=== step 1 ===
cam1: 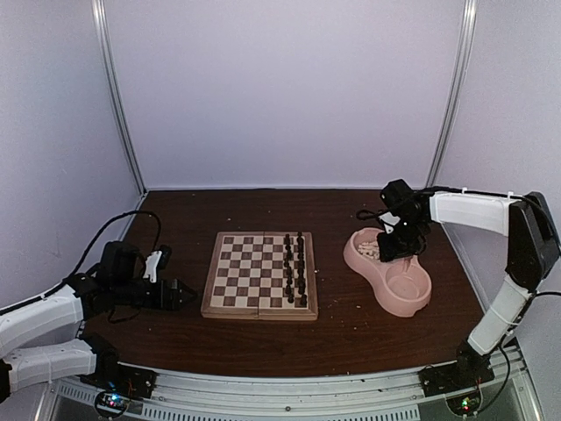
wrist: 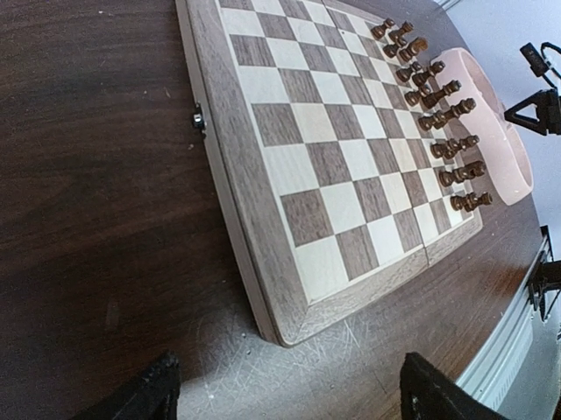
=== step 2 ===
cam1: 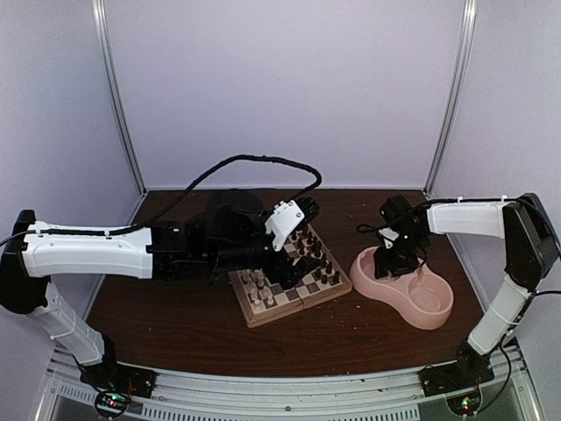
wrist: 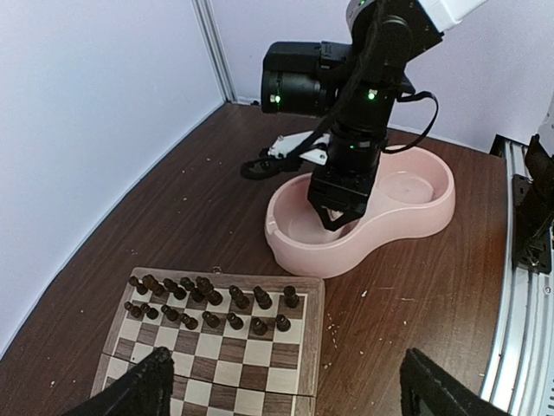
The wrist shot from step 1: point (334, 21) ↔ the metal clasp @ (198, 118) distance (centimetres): 18.0
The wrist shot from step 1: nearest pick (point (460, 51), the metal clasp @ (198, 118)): metal clasp @ (198, 118)
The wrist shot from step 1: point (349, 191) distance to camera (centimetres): 19.6
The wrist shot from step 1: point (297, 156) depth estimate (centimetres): 18.1
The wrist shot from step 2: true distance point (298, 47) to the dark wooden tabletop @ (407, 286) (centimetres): 30.4
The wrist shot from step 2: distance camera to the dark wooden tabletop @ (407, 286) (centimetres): 34.7
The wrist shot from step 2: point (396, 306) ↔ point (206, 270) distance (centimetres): 26.8
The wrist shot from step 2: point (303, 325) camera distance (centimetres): 31.5
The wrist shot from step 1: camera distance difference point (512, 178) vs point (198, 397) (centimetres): 25.2
